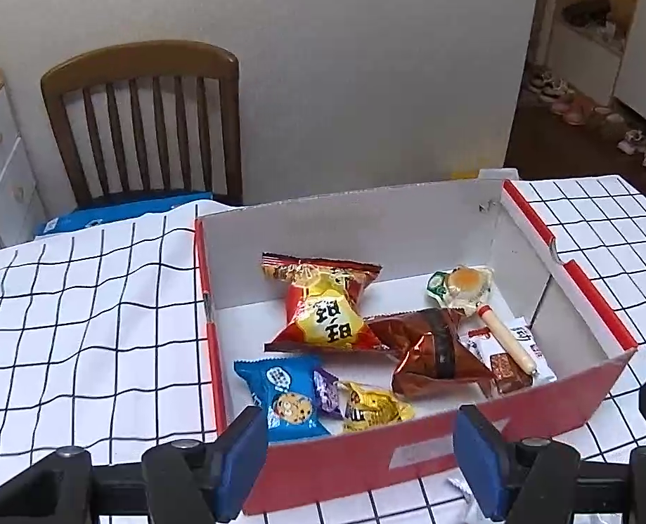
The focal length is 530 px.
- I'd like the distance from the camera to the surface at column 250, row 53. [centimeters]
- It's roughly 110.6cm from the lens.
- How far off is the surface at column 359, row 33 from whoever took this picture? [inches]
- The camera is 44.6in from the surface at column 359, row 33.
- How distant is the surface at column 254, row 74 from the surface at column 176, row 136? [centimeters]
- I'd say 22.6cm.
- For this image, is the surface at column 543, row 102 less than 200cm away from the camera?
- No
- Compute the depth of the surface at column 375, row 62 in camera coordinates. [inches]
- 47.0in, roughly.
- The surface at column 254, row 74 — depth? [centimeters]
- Its depth is about 114.3cm.
